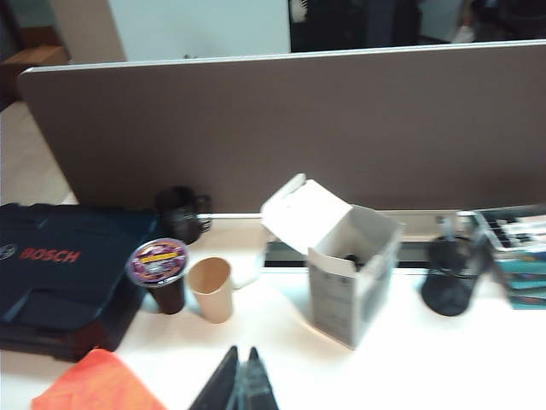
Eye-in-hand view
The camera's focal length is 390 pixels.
Give me the range from the camera to the Bosch case @ (x=60, y=282). Give it in centimetres. Reply in plain English.
About 63.3 centimeters.

Could you estimate how far the orange cloth @ (x=95, y=384) is from the camera? Give it in centimetres. Reply in plain English.
Roughly 57.9 centimeters.

how far apart point (x=233, y=294) and the Bosch case @ (x=60, y=282)
Give it in centimetres. Reply in plain English.
Straight line: 27.9 centimeters.

Is point (x=376, y=374) at less than 30 centimeters from the camera? Return a boolean.
False

Checking: how far is the orange cloth @ (x=95, y=384) from point (x=93, y=375)? Give it in centimetres. Reply in plain English.
It's about 1.6 centimeters.

quick q: point (x=233, y=294) under 50 centimeters from the cam? Return a boolean.
False

What's the depth of point (x=494, y=349) in this frame? Give it in centimetres. Reply in plain English.
Point (x=494, y=349) sits about 57.4 centimeters away.

Which sits in front relative to the camera, point (x=9, y=215) or point (x=93, y=375)? Reply in plain English.
Pretty sure it's point (x=93, y=375).

